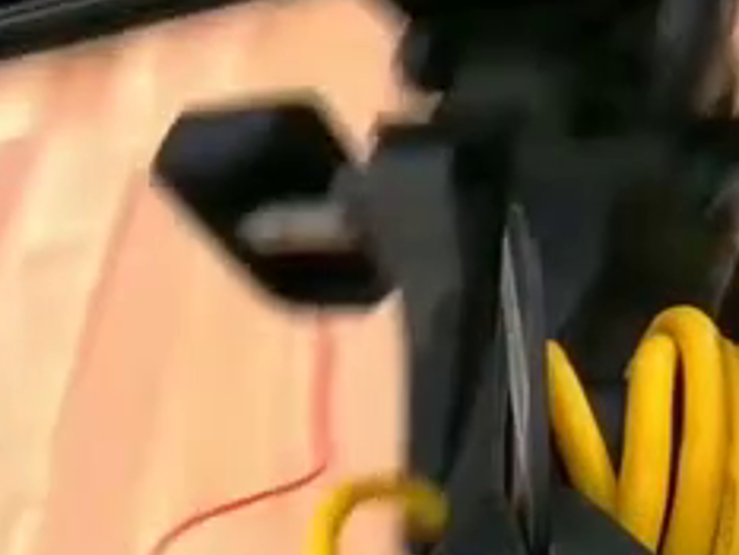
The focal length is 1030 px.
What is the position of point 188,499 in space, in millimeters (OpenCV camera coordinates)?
(-61, 76, 351)

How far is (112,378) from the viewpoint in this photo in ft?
1.32

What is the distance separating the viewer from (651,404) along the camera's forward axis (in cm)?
11.4

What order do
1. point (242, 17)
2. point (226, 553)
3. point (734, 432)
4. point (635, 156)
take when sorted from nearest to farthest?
point (734, 432), point (635, 156), point (226, 553), point (242, 17)

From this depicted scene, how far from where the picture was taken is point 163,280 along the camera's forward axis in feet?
1.42

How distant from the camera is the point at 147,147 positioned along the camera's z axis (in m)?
0.50

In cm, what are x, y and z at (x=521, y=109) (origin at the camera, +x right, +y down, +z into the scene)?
(3.0, -3.3, 20.3)

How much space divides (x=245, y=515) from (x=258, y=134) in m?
0.15

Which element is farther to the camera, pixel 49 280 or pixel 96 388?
pixel 49 280

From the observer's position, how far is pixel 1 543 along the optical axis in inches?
14.28

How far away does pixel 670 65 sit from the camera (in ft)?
0.67

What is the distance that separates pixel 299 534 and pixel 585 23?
19.5cm

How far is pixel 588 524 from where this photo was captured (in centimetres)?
8.9

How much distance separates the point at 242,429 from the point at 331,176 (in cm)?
14.7

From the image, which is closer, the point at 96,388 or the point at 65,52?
the point at 96,388

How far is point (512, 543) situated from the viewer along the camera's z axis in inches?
3.38

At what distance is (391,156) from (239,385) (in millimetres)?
187
